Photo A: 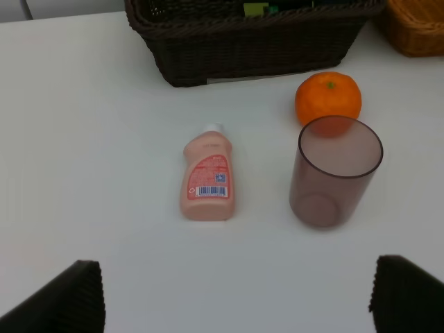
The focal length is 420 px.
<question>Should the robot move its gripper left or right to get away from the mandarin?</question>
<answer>left</answer>
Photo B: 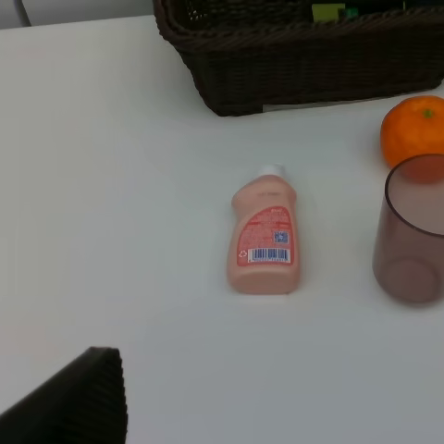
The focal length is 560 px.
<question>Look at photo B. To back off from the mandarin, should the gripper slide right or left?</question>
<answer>left</answer>
